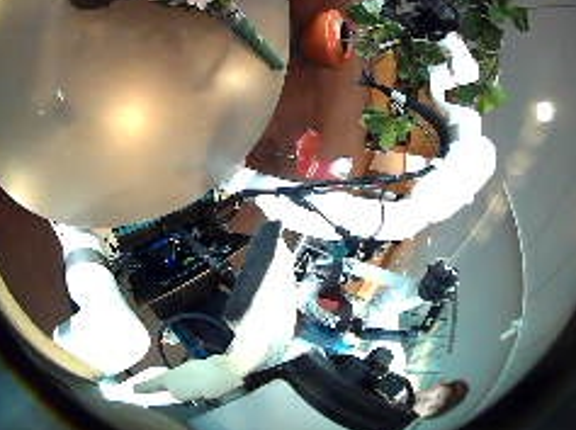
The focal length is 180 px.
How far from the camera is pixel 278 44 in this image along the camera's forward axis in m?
0.401

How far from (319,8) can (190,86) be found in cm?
261.7

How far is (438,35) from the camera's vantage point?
0.649 feet

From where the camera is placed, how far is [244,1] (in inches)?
9.26

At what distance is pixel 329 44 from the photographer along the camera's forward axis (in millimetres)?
1184

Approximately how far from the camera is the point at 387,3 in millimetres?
156

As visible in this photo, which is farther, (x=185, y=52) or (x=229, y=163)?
(x=229, y=163)

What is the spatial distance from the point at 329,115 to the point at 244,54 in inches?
108.37

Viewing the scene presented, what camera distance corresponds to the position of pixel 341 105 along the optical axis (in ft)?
9.861

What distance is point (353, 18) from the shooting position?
642 millimetres

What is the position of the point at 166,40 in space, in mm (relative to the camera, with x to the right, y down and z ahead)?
(-238, -293, 189)

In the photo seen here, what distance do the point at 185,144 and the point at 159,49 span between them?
20.5 cm

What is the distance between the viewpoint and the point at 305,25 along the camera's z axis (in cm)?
129.6

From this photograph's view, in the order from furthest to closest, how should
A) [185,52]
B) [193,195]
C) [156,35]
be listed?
[193,195], [185,52], [156,35]

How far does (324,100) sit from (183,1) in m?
2.673

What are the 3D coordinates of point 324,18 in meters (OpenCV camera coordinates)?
(0.373, -1.782, 1.024)

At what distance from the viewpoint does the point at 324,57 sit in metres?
1.336

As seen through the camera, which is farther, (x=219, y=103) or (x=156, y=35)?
(x=219, y=103)

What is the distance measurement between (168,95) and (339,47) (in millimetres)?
1821

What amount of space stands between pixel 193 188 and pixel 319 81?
2460 millimetres

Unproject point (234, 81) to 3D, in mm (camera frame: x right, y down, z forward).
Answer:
(-139, -319, 360)

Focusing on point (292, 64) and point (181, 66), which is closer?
point (181, 66)

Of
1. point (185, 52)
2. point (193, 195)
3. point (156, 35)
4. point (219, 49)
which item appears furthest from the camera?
point (193, 195)
